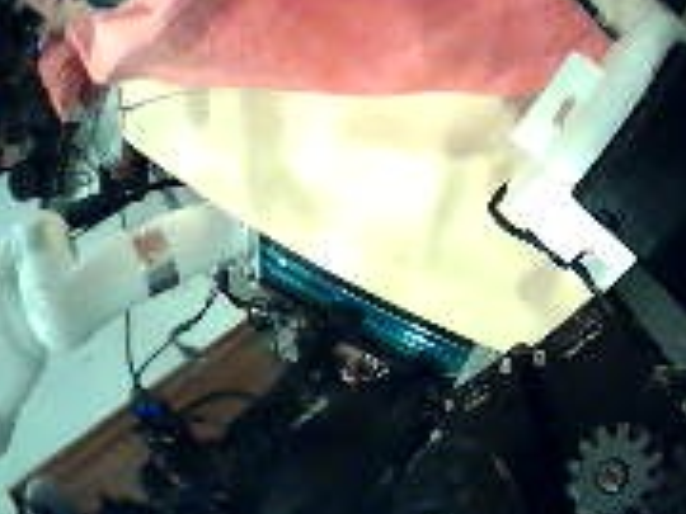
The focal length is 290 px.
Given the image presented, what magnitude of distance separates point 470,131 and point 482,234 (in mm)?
72

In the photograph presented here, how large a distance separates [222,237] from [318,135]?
9.43 inches

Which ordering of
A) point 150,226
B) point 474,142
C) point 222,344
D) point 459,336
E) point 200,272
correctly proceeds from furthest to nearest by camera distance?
point 222,344
point 200,272
point 150,226
point 459,336
point 474,142

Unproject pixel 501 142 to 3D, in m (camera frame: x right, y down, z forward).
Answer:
(0.096, -0.069, 0.149)

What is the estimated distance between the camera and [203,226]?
38.4cm

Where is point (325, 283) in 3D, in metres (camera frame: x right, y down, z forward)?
(-0.023, 0.035, 0.385)

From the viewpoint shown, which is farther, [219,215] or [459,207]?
[219,215]

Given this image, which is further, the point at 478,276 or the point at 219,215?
the point at 219,215

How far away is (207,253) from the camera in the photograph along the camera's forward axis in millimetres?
387

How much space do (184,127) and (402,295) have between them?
361 millimetres

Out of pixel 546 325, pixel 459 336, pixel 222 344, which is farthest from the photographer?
pixel 222 344

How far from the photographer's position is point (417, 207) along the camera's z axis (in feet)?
0.67

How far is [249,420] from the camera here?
0.894ft

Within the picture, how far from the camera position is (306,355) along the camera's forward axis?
1.111ft

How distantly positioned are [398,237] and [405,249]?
11mm

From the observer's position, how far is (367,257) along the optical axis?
0.836ft

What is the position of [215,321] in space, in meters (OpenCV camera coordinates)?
(-0.775, 0.402, 1.730)

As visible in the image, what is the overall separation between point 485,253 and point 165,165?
1.626 feet

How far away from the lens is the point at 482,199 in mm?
173

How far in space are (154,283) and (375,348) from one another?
0.29m

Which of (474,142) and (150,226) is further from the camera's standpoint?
(150,226)

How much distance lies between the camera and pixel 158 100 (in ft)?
1.28

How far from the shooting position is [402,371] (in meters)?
0.37
